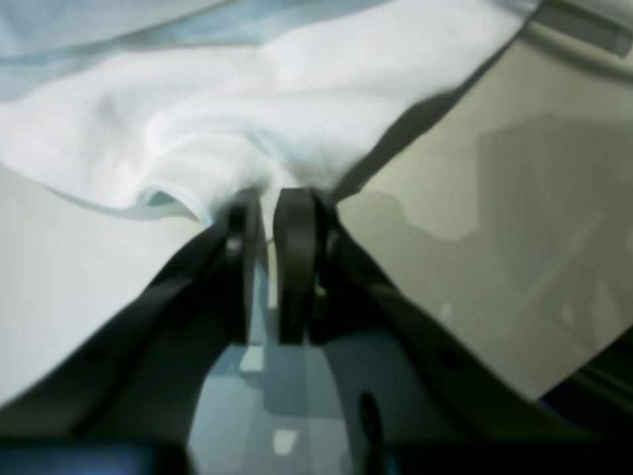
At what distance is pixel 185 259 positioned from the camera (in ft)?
0.28

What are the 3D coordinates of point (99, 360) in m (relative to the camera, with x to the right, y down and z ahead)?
(-0.036, 0.021, 0.056)

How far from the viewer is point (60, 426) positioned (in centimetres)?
4.5

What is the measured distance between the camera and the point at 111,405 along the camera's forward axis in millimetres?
50

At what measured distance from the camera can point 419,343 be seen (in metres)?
0.07

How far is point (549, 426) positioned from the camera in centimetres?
5.3

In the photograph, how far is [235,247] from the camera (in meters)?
0.09

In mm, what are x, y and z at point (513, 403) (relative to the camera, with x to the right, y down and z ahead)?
(30, 25, 57)

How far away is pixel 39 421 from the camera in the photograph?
0.147ft

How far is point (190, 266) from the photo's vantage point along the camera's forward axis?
0.274 ft

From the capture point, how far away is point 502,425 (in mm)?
52
